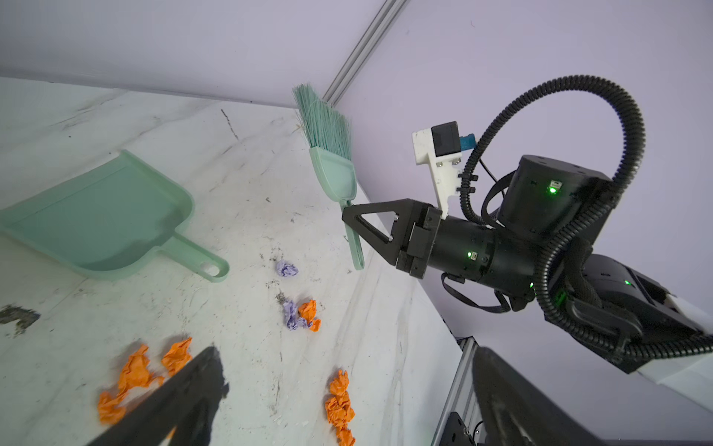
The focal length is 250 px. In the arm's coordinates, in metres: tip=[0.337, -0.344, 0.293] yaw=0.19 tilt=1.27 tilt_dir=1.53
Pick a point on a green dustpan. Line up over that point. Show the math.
Green dustpan: pixel (105, 220)
Going straight down, the gripper lands at: (186, 428)
Error right in the picture: about -0.157 m
Error up in the picture: about 0.174 m
Picture right, in the arm's axes = (cos(yaw), sin(yaw)) = (cos(0.19), sin(0.19)) = (0.982, 0.189)
Picture up, in the arm's axes = (-sin(yaw), cos(yaw)) = (-0.189, 0.982)
Move = error right * picture right + error up * picture up = -0.157 * (0.982, 0.189) + 0.174 * (-0.189, 0.982) = (-0.187, 0.141) m
New position = tip + move = (0.337, -0.344) + (-0.187, 0.141) = (0.150, -0.203) m
Length of the move = sqrt((-0.187)^2 + 0.141^2) = 0.234 m
Lined up before moving (within 0.02 m)? 0.234 >= 0.02, so no
